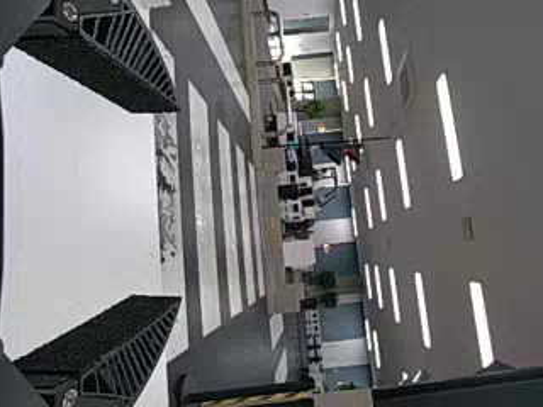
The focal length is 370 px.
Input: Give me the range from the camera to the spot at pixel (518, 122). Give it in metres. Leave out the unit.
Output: 2.72
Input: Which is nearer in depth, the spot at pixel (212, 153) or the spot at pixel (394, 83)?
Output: spot at pixel (212, 153)
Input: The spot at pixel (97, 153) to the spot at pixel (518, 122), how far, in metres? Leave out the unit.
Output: 3.17
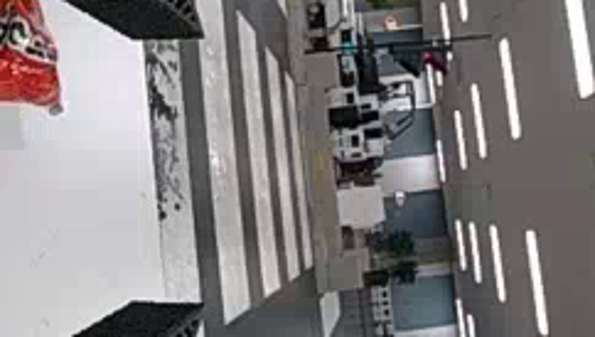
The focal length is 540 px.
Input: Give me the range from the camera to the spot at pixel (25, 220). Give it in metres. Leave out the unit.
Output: 0.44
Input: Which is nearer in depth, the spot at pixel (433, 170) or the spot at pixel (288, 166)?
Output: spot at pixel (288, 166)
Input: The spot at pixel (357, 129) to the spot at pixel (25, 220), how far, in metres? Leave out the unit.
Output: 8.95
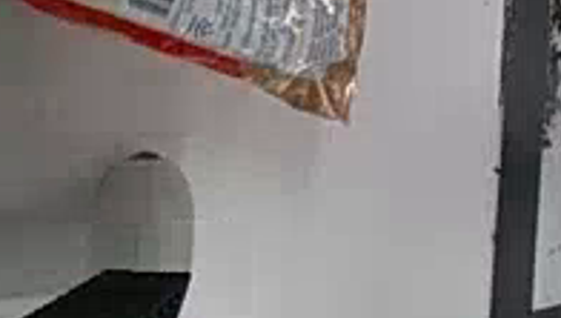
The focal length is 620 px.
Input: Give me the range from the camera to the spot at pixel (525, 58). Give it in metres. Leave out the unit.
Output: 2.12
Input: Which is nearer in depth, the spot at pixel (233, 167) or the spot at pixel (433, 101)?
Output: spot at pixel (233, 167)
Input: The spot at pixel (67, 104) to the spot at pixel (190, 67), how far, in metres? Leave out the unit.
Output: 0.06
